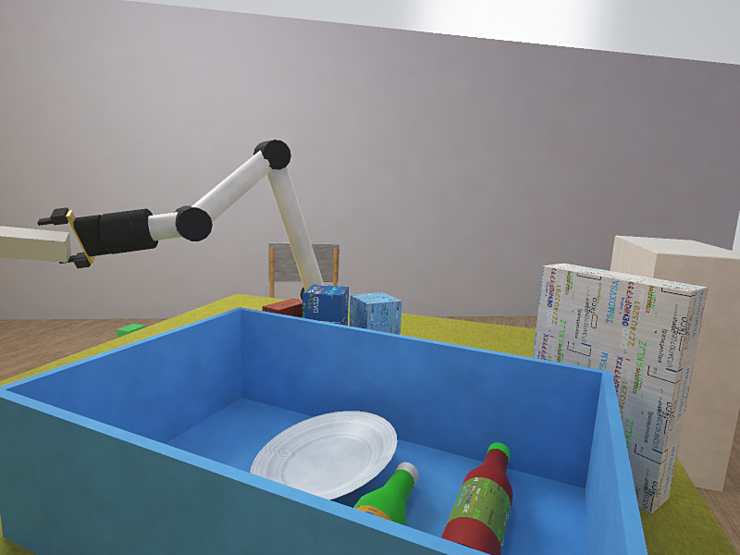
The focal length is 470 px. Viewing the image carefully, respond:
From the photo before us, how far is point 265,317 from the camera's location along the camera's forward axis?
80.5cm

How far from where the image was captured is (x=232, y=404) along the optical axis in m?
0.83

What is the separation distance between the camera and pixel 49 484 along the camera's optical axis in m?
0.46

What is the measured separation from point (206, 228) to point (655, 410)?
2.482 ft

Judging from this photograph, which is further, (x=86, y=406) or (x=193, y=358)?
(x=193, y=358)

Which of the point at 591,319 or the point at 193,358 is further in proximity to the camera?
the point at 193,358

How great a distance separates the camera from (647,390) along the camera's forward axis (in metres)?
0.58

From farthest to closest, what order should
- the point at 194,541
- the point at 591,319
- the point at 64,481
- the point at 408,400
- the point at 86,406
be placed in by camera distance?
1. the point at 408,400
2. the point at 591,319
3. the point at 86,406
4. the point at 64,481
5. the point at 194,541

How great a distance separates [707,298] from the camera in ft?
6.07

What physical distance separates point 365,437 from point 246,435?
0.20 meters

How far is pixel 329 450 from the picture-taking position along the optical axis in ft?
2.18

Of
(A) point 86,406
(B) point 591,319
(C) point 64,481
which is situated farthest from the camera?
(B) point 591,319

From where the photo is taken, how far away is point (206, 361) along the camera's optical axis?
75.9cm

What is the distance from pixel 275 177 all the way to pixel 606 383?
0.75m

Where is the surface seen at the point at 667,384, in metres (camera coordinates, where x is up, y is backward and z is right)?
(-0.129, -0.564, 0.359)

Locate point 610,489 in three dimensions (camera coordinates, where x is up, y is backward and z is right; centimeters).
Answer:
(-18.6, -40.8, 21.0)

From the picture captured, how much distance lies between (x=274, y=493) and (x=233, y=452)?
1.237ft

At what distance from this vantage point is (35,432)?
453 millimetres

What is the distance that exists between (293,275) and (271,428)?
2104mm

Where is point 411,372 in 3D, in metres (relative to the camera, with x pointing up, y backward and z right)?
(-0.144, -0.710, 0.063)

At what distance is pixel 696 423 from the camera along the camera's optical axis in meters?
1.94

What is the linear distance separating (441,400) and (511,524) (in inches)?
7.44

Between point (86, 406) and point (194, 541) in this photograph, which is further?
point (86, 406)
